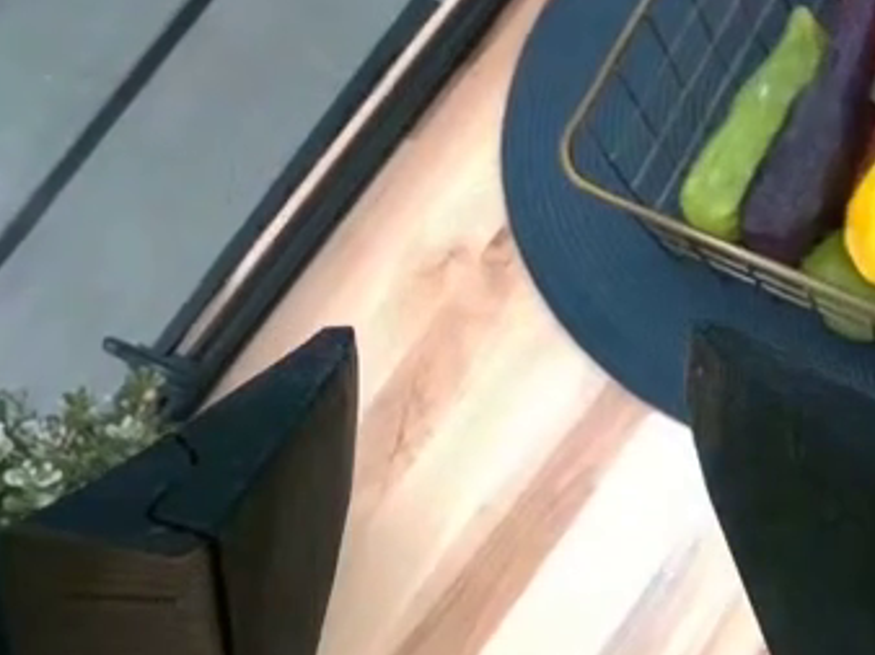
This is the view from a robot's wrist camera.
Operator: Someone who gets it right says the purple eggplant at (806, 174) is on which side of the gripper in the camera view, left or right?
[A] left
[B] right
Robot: [B]
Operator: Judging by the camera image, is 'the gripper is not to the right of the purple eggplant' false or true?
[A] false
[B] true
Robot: [B]
